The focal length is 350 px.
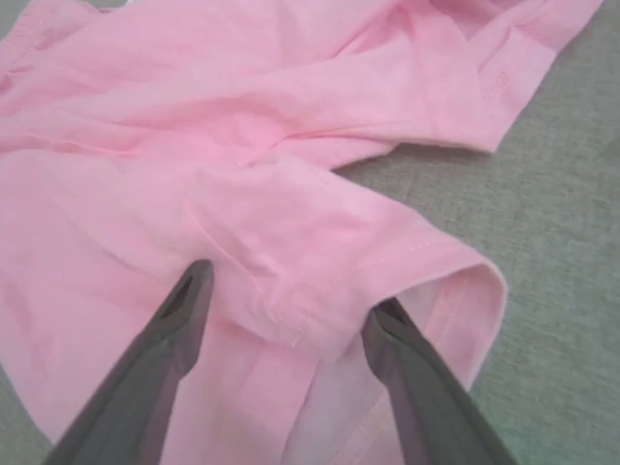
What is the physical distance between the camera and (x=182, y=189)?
4.74 inches

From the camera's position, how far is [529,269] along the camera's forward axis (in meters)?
0.116

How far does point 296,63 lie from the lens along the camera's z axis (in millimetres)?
149

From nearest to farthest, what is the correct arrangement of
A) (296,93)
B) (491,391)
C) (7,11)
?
(491,391)
(296,93)
(7,11)

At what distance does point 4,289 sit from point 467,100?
194 mm

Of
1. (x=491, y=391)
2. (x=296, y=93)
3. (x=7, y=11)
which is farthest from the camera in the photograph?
(x=7, y=11)

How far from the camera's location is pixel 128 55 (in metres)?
0.163

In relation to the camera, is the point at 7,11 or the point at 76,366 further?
the point at 7,11

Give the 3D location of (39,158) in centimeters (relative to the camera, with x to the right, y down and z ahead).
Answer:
(-11.4, -3.2, 13.8)

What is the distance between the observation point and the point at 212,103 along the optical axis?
0.451 feet

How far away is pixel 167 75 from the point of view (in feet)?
0.522

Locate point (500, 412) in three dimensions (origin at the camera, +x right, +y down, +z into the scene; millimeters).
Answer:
(51, 49, 100)

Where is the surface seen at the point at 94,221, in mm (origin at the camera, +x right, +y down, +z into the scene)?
(-81, -4, 125)

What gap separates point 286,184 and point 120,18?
13.8 centimetres

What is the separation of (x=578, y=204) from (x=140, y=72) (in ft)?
0.606

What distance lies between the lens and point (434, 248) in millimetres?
102

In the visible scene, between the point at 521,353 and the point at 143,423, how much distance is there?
10.0cm

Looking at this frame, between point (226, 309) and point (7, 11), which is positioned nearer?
point (226, 309)

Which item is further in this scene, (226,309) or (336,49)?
(336,49)

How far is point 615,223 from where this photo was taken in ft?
0.389

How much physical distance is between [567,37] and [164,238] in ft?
0.581

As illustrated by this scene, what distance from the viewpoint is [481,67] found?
0.481 ft

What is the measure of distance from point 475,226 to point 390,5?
0.094 meters
